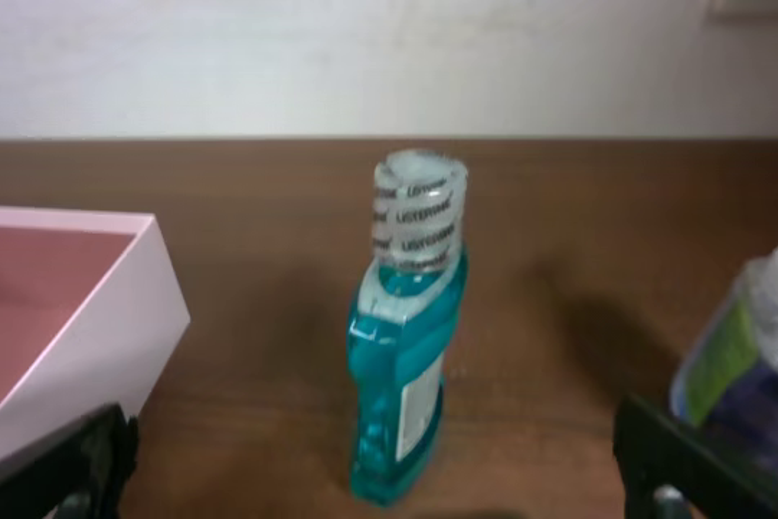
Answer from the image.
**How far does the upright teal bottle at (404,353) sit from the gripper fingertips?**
7.6 centimetres

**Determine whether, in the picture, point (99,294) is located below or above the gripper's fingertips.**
Above

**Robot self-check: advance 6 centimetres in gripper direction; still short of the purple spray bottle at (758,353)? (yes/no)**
Yes

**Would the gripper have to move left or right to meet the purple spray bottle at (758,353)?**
Right

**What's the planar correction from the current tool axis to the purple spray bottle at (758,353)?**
Right 17.2 centimetres, down 4.8 centimetres

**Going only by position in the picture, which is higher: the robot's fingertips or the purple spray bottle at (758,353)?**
The purple spray bottle at (758,353)

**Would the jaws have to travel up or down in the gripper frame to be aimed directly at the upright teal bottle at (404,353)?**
Down

